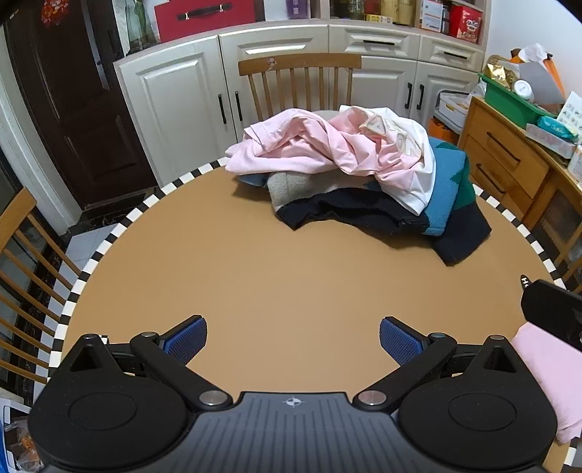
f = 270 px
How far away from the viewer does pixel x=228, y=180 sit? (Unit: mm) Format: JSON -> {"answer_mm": 490}
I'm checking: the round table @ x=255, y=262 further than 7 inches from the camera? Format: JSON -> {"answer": true}
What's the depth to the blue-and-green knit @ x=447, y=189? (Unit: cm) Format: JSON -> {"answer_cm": 34.5}
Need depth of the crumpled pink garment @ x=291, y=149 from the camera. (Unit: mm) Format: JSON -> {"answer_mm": 388}
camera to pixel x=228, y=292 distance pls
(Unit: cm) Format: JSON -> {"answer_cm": 33.6}
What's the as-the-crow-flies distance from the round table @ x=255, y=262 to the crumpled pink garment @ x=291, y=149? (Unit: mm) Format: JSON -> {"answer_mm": 175}
